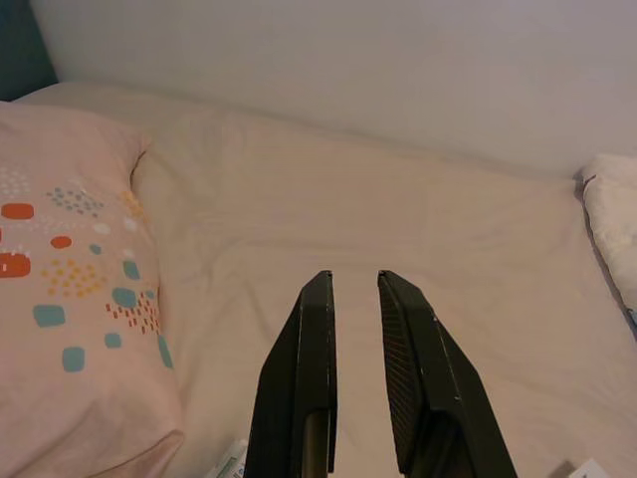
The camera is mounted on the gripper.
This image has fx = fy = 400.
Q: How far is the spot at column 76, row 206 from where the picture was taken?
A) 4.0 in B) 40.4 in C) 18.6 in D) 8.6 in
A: C)
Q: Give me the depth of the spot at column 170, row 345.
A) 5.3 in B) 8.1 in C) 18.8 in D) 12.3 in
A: C)
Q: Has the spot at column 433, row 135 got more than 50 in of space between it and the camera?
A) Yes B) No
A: B)
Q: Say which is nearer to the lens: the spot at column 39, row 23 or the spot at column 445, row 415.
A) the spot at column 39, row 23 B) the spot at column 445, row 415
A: B)
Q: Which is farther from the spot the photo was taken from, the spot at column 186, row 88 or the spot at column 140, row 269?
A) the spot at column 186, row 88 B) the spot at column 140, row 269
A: A)
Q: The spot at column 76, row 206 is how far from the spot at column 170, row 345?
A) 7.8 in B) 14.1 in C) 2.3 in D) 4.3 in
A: A)
